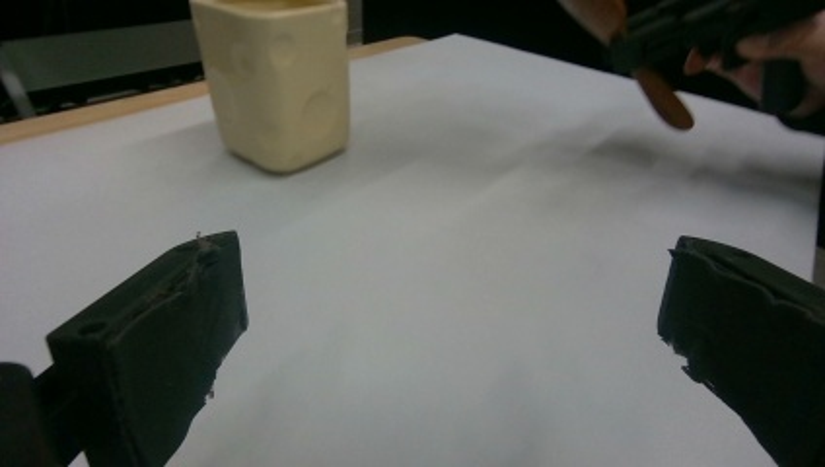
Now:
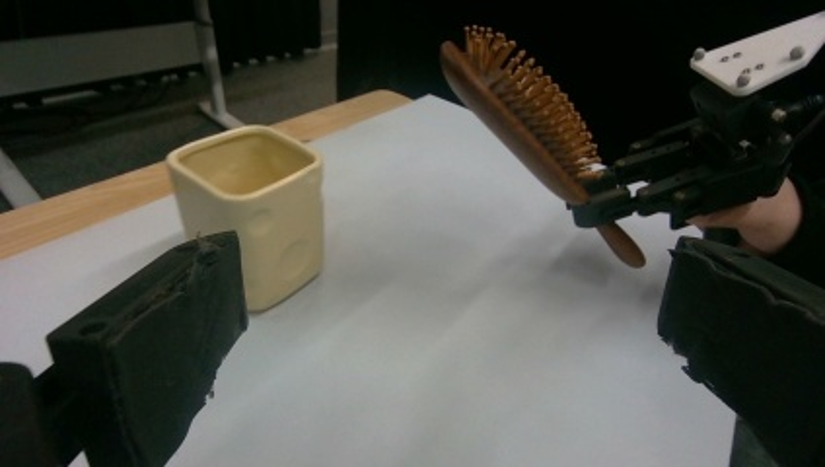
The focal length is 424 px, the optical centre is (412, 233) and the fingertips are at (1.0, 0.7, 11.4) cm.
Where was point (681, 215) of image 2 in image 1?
[734, 33]
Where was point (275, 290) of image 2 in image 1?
[299, 148]
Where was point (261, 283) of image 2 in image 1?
[284, 133]
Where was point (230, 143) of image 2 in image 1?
out of view
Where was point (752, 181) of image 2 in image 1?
out of view
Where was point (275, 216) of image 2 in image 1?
[297, 48]
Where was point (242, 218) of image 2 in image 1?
[264, 42]
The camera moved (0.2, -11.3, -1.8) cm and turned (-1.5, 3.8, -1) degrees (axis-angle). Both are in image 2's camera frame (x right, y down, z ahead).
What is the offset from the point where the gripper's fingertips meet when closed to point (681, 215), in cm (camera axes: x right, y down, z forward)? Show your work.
In image 1: (734, 33)
Lens distortion: small
Corrected for the turn = (734, 33) rotated by (1.5, -3.8, 1) degrees = (699, 34)
Shift in y = 34 - 215 = -181 px
Pixels from centre = 34 - 233 = -199 px
Depth = (focal length * move down - pixels from centre * move ahead) / shift = (424 * (-11.3) - (-199) * (-1.8)) / (-181) = (-4791.2 - 358.2) / (-181) = -5149.4 / (-181) = 28.4 cm
Right of the camera ≈ 18.2 cm
Down from the camera ≈ -1.3 cm
From the fingertips = (right, down, depth) - fingertips = (18.2, -1.3, 28.4) - (1.0, 0.7, 11.4) = (17.2, -2.0, 17.0) cm
Between the fingers? no
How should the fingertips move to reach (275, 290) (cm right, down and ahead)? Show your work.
In image 1: (299, 148)
Lens distortion: small
Corrected for the turn = (299, 148) rotated by (1.5, -3.8, 1) degrees = (269, 132)
Shift in y = 132 - 290 = -158 px
Pixels from centre = 132 - 233 = -101 px
Depth = (focal length * move down - pixels from centre * move ahead) / shift = (424 * (-11.3) - (-101) * (-1.8)) / (-158) = (-4791.2 - 181.8) / (-158) = -4973 / (-158) = 31.5 cm
Right of the camera = (x - centre x) * depth / focal length = (275 - 412) * 31.5 / 424 = -10.2 cm
Down from the camera = (y - centre y) * depth / focal length = (290 - 233) * 31.5 / 424 = 4.2 cm
From the fingertips = (right, down, depth) - fingertips = (-10.2, 4.2, 31.5) - (1.0, 0.7, 11.4) = (-11.2, 3.5, 20.1) cm
Between the fingers? no
